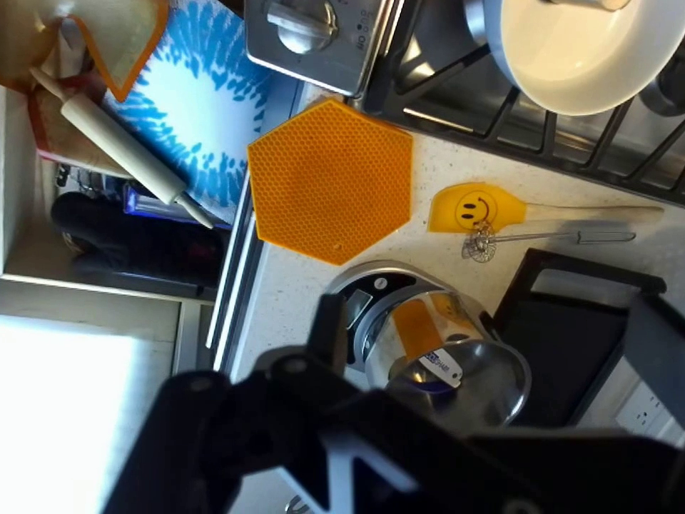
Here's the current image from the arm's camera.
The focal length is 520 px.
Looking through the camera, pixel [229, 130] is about 107.7cm away.
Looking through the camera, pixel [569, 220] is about 62.4cm away.
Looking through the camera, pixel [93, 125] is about 108.3cm away.
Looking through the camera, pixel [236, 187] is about 114.2cm away.
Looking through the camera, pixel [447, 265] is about 62.8cm away.
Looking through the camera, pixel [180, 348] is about 123.3cm away.
